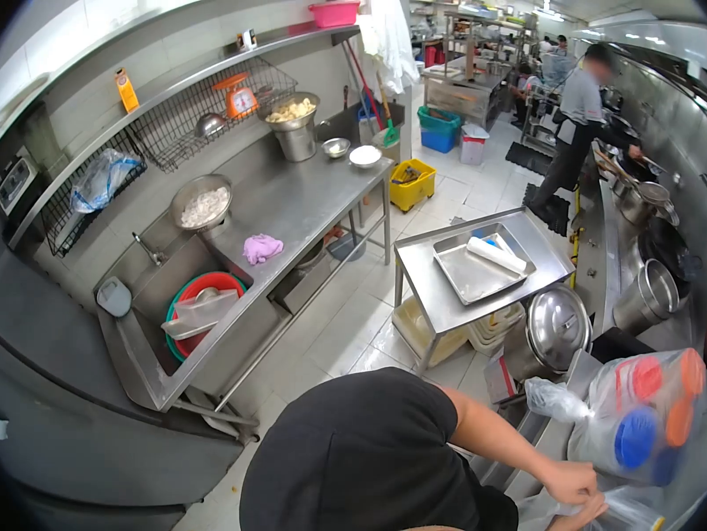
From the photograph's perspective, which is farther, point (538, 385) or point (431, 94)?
point (431, 94)

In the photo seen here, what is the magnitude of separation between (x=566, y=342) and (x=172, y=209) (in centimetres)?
178.9

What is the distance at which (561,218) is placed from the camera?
1990 mm

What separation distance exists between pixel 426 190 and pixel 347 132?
812 millimetres

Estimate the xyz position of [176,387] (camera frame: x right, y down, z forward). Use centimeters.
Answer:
(-60.8, 42.2, 71.7)

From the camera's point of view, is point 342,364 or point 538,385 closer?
point 538,385

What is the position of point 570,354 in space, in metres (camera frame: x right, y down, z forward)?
(0.842, 0.359, 0.764)

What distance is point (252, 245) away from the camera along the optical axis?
3.304ft

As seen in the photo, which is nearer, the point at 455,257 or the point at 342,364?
the point at 455,257

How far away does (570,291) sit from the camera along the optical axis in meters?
0.903

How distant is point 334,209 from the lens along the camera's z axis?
1154 mm

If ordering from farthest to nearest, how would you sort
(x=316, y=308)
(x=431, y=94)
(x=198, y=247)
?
(x=431, y=94) → (x=316, y=308) → (x=198, y=247)

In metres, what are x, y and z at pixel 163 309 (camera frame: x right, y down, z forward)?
(-0.951, 0.227, 1.106)

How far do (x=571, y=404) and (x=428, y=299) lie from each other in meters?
0.598

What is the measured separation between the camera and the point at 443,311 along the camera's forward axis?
88.9cm

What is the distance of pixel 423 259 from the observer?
102.1 cm

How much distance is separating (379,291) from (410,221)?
0.746 meters

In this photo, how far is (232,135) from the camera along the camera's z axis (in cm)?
123.4

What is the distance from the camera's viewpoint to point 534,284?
2.968 ft

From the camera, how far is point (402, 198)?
2.130 meters

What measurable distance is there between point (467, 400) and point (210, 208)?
1.237 meters

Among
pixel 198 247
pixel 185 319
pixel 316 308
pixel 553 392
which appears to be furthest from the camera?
pixel 316 308

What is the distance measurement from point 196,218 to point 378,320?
1243 millimetres
